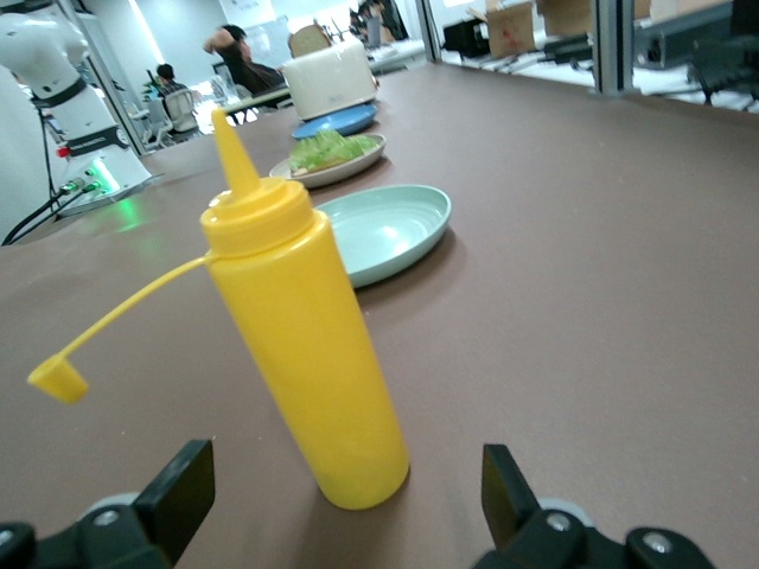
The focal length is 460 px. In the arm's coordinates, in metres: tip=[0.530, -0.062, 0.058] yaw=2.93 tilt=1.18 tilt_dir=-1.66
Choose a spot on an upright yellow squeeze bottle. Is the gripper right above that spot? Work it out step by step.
Upright yellow squeeze bottle: at (303, 344)
Where the gripper would land: (397, 545)
Gap right in the picture ≈ -0.007 m
Gap up in the picture ≈ 0.019 m
Picture right, in the arm's axes = (cos(yaw), sin(yaw)) = (cos(2.93), sin(2.93)) = (-0.978, 0.210)
Picture up, in the arm's axes = (-sin(yaw), cos(yaw)) = (-0.210, -0.978)
Move = gap right × picture right + gap up × picture up = -0.007 × (-0.978, 0.210) + 0.019 × (-0.210, -0.978) = (0.003, -0.020) m
New position = tip + move = (0.530, -0.062) + (0.003, -0.020) = (0.533, -0.082) m
Length of the move = √(0.003² + (-0.020)²) = 0.02022 m
Lined up (within 0.02 m)? 0.02022 ≥ 0.02, so no
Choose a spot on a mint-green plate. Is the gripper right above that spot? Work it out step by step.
Mint-green plate: at (387, 232)
Where the gripper would land: (397, 545)
Gap right in the picture ≈ 0.004 m
Gap up in the picture ≈ 0.317 m
Picture right, in the arm's axes = (cos(yaw), sin(yaw)) = (cos(2.93), sin(2.93)) = (-0.978, 0.210)
Picture up, in the arm's axes = (-sin(yaw), cos(yaw)) = (-0.210, -0.978)
Move = gap right × picture right + gap up × picture up = 0.004 × (-0.978, 0.210) + 0.317 × (-0.210, -0.978) = (-0.070, -0.309) m
New position = tip + move = (0.530, -0.062) + (-0.070, -0.309) = (0.460, -0.371) m
Length of the move = √((-0.070)² + (-0.309)²) = 0.317 m
Lined up (within 0.02 m)? 0.317 ≥ 0.02, so no
